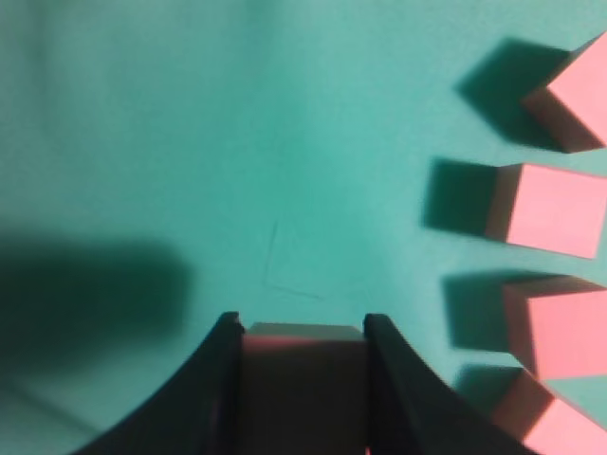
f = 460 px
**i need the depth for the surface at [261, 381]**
Maybe 9.9 cm.

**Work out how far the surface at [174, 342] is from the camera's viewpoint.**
Looks like 21.8 cm.

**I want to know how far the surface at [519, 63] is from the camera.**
That's 20.3 cm.

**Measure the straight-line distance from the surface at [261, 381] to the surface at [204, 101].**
I'd say 15.2 cm.

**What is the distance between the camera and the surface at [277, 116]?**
21.5 cm or so.

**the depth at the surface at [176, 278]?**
The surface at [176, 278] sits about 21.8 cm away.

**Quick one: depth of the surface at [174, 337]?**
It's roughly 21.8 cm from the lens.

